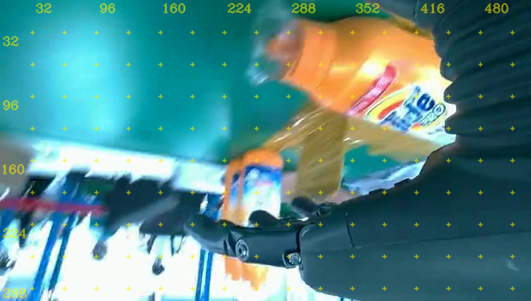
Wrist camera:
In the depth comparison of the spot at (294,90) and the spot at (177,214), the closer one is the spot at (294,90).
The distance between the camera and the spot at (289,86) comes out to 32.9 cm.
